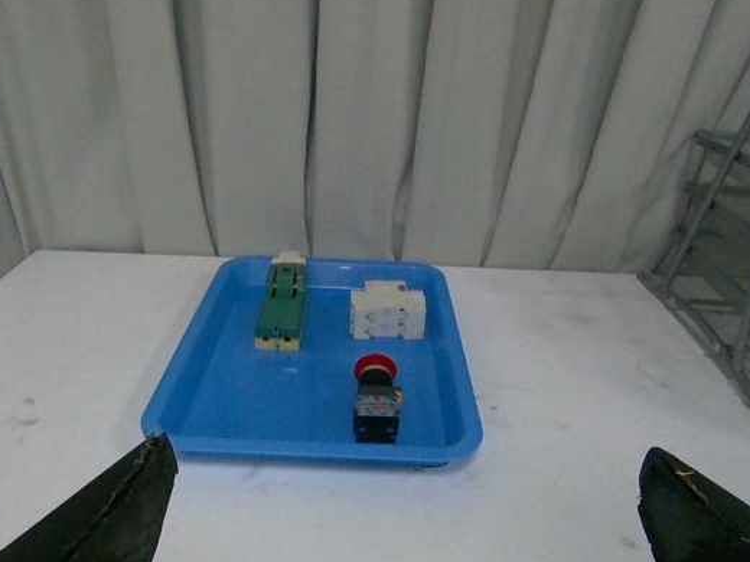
After going 58 cm forward, am I still short of the blue tray near (247, 401)? (Y/N)
=> N
Which side would I find the blue tray near (247, 401) on relative to my fingers, left or right?
=> left
